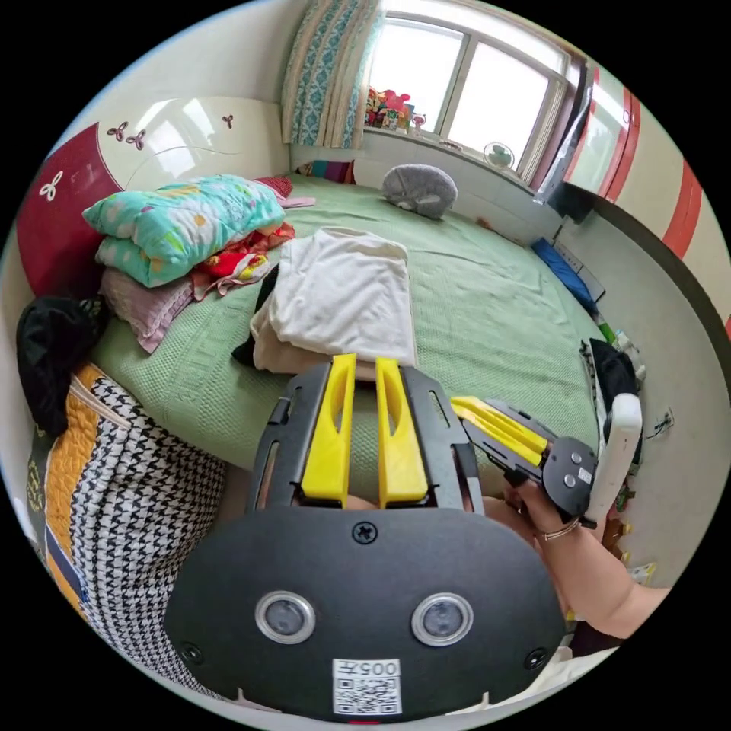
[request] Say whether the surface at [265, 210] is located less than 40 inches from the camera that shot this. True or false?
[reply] true
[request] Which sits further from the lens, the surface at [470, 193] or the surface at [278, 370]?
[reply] the surface at [470, 193]
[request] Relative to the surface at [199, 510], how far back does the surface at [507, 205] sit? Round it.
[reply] 32 inches
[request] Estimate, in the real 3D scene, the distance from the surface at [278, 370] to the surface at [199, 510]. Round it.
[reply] 20 inches
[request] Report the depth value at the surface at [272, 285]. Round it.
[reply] 15 inches
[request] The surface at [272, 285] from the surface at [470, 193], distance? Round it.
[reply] 69 inches
